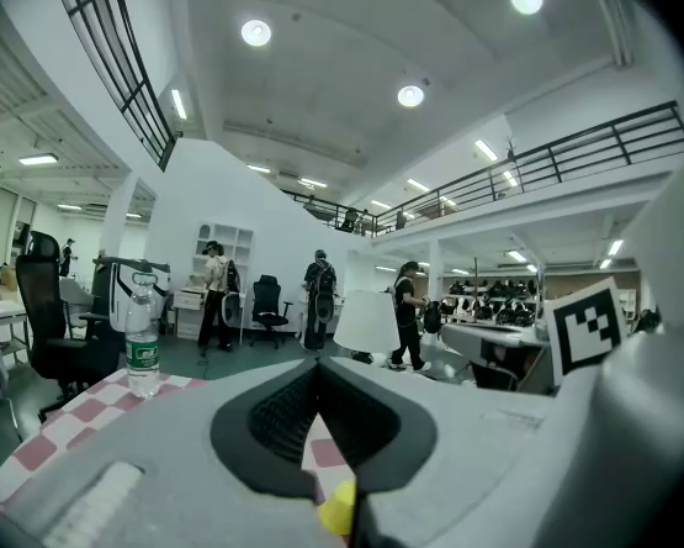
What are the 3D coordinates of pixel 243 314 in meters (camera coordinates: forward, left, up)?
(2.702, 1.556, -0.659)

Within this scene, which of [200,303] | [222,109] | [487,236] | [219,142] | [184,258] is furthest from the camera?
[219,142]

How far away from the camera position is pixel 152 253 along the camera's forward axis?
7.389 ft

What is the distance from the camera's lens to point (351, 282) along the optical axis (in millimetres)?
7016

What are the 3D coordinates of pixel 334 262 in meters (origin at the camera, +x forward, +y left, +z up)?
(4.038, 0.157, 0.254)

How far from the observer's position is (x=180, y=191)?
2.462m

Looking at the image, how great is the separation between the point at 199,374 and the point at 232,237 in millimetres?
2218

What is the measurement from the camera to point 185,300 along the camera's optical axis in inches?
79.65

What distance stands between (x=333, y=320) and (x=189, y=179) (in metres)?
4.027

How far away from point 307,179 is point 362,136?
3.174 m

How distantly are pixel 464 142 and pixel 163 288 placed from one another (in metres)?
7.768

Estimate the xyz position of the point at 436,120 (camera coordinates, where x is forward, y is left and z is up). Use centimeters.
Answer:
(371.7, -253.1, 381.5)

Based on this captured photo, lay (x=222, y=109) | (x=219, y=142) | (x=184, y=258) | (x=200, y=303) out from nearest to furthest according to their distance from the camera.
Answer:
(x=200, y=303) < (x=184, y=258) < (x=222, y=109) < (x=219, y=142)

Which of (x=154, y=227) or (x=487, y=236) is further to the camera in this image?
(x=487, y=236)

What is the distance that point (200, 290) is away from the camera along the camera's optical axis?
240.3 cm

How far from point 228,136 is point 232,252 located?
5.392 meters

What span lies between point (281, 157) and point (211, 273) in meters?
6.205

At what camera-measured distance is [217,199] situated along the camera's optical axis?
277.4cm

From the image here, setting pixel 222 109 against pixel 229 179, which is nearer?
pixel 229 179

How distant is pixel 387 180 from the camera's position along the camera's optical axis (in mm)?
5872

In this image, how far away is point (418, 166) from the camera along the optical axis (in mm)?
5691

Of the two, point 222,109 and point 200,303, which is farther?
point 222,109

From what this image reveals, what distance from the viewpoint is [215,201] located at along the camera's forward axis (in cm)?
275.3
